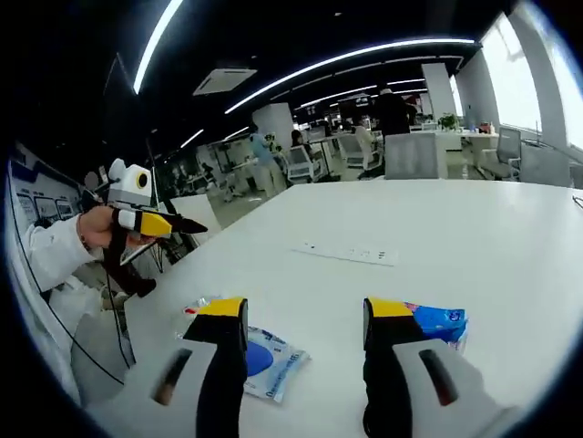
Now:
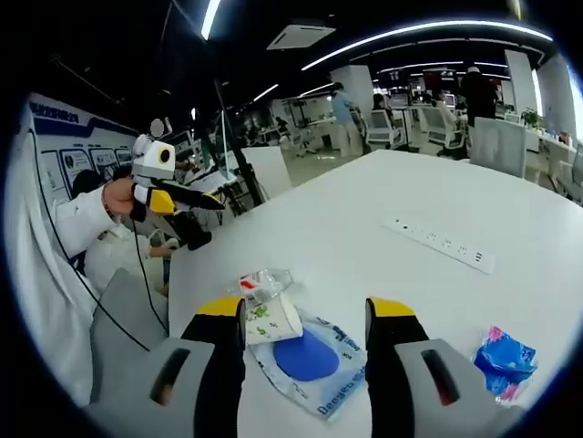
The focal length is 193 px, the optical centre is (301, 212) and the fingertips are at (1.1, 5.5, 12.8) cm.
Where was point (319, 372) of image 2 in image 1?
[260, 367]
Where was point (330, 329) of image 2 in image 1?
[259, 333]
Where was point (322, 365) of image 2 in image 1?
[260, 361]
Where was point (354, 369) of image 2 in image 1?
[286, 358]
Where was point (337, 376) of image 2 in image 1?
[274, 366]
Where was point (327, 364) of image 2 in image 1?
[264, 359]
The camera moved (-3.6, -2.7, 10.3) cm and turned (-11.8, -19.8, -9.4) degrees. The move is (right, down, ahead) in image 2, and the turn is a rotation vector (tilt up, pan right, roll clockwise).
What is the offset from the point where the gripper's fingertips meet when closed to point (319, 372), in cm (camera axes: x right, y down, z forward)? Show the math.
Same point in image 1: (260, 367)
Lens distortion: too large to triangulate
Depth ≈ 18.9 cm
Right of the camera ≈ 2.4 cm
Down from the camera ≈ 21.3 cm
From the fingertips = (right, down, depth) - fingertips = (2.4, 21.3, 18.9) - (1.1, 5.5, 12.8) = (1.3, 15.8, 6.1) cm
If I closed now, would that point be between the fingertips? no
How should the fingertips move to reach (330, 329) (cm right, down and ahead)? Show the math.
Same point in image 1: (259, 333)
Lens distortion: significant, but it mostly cancels in the depth
With the camera's turn undone = (259, 333) rotated by (11.8, 19.8, 9.4) degrees = (313, 279)
Parallax in y = 279 - 329 = -50 px
Pixels from centre = 279 - 212 = 67 px
Depth = (focal length · move down - pixels from centre · move ahead) / parallax = (193 · (-2.7) - 67 · 10.3) / (-50) = (-521.1 - 690.1) / (-50) = -1211.2 / (-50) = 24.2 cm
Right of the camera ≈ 4.2 cm
Down from the camera ≈ 17.1 cm
From the fingertips = (right, down, depth) - fingertips = (4.2, 17.1, 24.2) - (1.1, 5.5, 12.8) = (3.1, 11.6, 11.4) cm
If I closed now, would that point be between the fingertips? no
